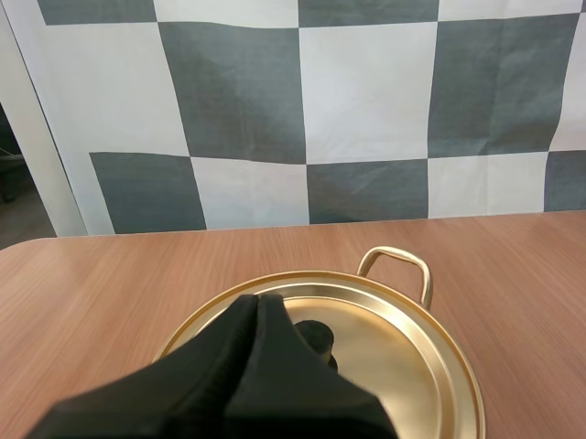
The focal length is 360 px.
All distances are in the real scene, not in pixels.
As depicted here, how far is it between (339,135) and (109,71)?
29.1cm

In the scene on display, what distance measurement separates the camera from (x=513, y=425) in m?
0.228

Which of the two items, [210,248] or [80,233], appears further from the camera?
[80,233]

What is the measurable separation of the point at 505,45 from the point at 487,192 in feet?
0.576

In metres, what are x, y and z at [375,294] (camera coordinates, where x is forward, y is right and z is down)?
(0.241, 0.052, 0.052)

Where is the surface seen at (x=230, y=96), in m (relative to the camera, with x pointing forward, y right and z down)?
(0.427, -0.083, -0.147)

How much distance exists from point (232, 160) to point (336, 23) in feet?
0.667

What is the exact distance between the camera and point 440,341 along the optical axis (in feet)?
0.677

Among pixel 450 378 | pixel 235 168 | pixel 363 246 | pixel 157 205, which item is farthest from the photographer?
pixel 157 205

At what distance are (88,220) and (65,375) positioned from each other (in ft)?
1.058

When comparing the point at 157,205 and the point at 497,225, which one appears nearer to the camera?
the point at 497,225

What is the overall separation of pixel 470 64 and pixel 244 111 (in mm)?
272

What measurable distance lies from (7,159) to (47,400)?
3573 mm

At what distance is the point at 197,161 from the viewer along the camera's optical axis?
0.468m

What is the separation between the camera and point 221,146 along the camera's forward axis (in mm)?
454

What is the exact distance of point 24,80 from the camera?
44.5 cm

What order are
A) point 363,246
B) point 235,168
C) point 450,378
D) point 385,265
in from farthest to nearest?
point 235,168 → point 363,246 → point 385,265 → point 450,378

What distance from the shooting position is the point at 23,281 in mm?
392

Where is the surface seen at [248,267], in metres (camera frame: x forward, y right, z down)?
(0.395, -0.056, 0.054)

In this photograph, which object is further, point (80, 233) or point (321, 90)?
point (80, 233)

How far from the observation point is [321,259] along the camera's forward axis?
0.403m

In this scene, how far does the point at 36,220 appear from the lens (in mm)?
2163

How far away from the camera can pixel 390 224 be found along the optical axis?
0.461 metres
